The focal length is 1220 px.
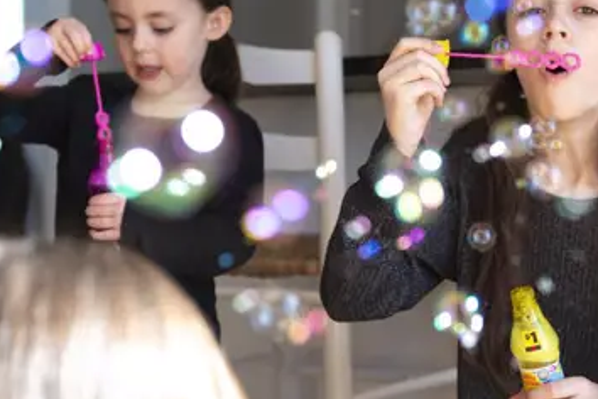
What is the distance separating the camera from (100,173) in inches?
49.5

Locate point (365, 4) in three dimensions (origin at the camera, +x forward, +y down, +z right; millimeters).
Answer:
(2695, -435, 149)

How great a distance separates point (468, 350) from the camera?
1.02m

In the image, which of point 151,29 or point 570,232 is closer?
point 570,232

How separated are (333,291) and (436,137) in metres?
0.74

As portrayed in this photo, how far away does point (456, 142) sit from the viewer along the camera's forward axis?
1.08m

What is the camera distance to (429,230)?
1.04 m

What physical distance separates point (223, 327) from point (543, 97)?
3.44 feet

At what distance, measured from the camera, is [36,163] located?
6.36ft

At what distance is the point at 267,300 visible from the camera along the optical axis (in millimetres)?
1458

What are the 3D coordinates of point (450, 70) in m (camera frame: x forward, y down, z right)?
(1.54, -0.16, 0.19)

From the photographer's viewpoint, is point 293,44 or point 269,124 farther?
point 293,44

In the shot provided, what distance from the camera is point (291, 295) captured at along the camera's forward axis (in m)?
1.44

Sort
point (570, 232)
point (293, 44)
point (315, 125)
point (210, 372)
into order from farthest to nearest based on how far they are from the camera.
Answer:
point (293, 44), point (315, 125), point (570, 232), point (210, 372)

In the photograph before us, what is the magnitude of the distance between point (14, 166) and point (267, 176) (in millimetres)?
391

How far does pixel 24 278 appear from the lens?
513mm

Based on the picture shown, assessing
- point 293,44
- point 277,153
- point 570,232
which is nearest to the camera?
point 570,232

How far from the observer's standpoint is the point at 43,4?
1875mm

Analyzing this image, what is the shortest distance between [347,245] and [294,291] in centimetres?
46

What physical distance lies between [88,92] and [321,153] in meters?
0.28

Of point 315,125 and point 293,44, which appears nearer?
point 315,125

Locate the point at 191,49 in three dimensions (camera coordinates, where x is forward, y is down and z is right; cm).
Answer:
(126, -16, -11)

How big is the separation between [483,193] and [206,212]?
35 centimetres
